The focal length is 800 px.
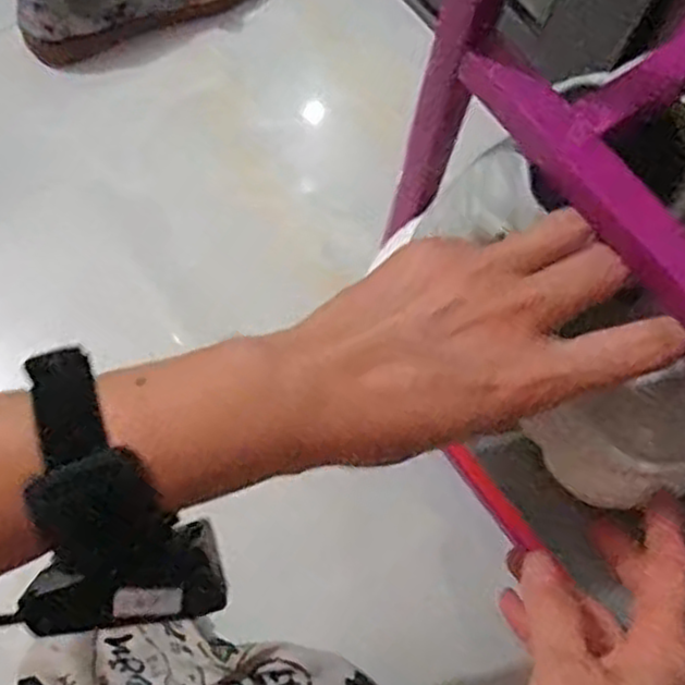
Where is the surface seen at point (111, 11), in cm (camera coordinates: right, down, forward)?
(-19.4, -27.6, 67.3)

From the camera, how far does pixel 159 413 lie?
25.4cm

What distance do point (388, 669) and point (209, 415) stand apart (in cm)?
37.5

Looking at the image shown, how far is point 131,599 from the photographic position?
0.273m

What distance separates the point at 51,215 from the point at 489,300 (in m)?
0.514

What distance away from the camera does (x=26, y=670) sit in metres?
0.487

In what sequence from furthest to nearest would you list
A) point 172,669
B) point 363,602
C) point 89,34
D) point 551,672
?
point 89,34, point 363,602, point 172,669, point 551,672

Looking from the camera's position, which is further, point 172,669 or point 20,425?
point 172,669

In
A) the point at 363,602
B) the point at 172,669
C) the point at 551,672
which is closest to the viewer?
the point at 551,672

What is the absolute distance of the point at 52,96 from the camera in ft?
2.212

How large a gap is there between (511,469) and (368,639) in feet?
0.764

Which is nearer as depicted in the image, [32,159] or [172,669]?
[172,669]

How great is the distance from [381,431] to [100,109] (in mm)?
512

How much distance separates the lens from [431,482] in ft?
2.015

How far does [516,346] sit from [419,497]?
361 millimetres

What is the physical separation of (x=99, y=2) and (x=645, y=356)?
1.895 feet

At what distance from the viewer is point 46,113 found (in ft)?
2.212

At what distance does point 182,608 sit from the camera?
0.913ft

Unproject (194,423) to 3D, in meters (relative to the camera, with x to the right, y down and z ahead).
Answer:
(-0.048, 0.026, 0.255)

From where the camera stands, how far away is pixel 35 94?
675 millimetres

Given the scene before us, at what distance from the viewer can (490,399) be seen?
0.268 meters

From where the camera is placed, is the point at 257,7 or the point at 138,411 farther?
the point at 257,7

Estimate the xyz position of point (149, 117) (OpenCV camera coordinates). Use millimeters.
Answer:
(-164, -190, 678)
